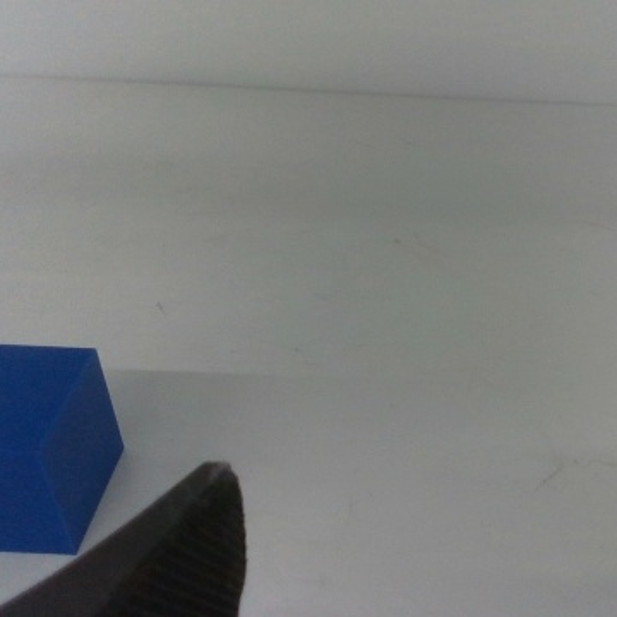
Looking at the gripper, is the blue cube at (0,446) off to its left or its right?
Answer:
left
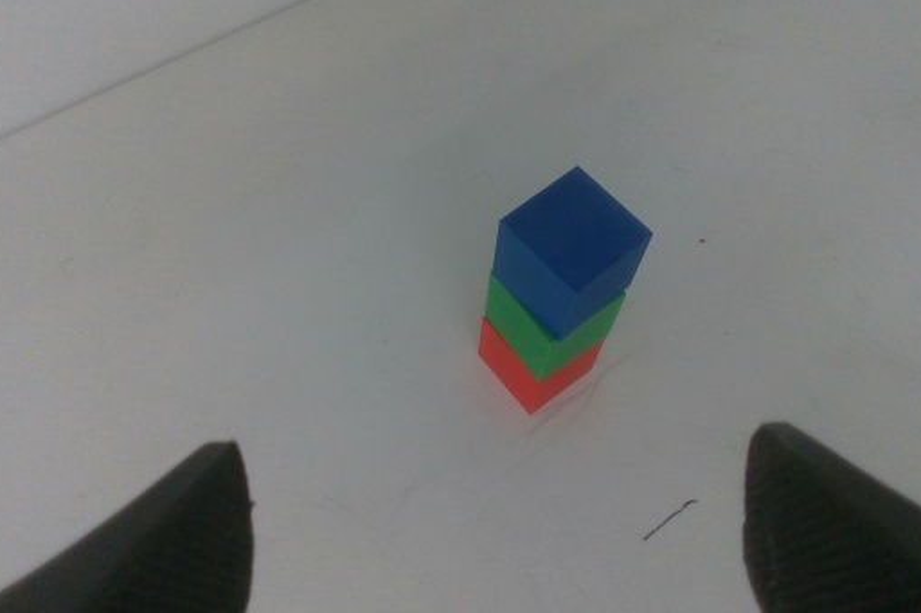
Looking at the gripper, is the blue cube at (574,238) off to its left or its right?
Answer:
right
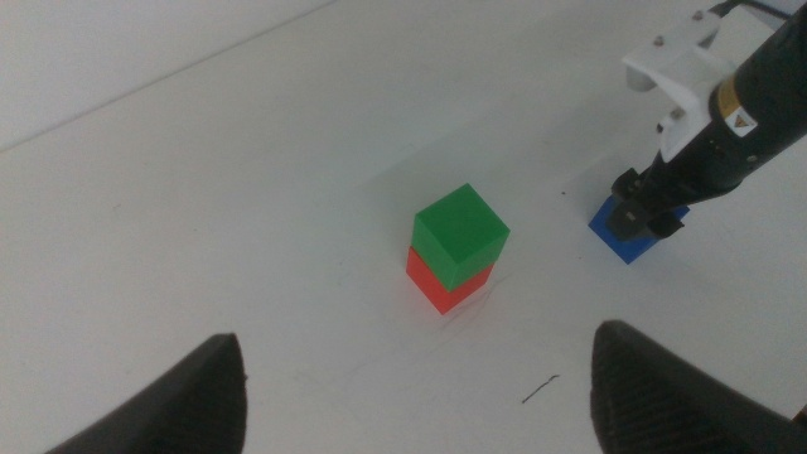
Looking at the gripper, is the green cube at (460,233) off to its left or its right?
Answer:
right
